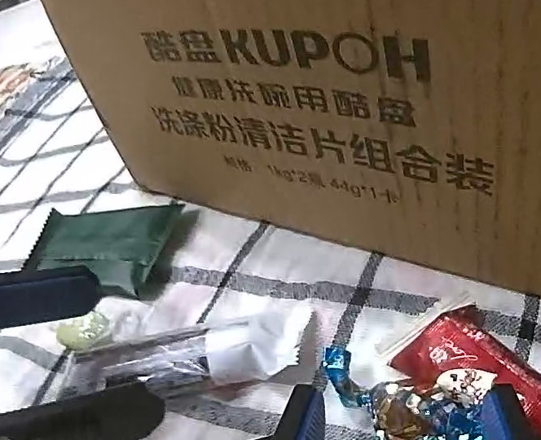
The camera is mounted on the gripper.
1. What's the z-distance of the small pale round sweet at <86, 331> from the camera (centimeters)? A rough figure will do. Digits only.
20
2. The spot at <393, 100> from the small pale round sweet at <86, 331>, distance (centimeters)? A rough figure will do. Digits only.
15
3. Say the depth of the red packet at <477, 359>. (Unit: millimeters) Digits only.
130
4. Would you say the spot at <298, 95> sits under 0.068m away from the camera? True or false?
false
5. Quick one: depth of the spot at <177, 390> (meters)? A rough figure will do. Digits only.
0.17
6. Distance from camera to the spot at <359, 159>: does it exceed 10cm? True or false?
true
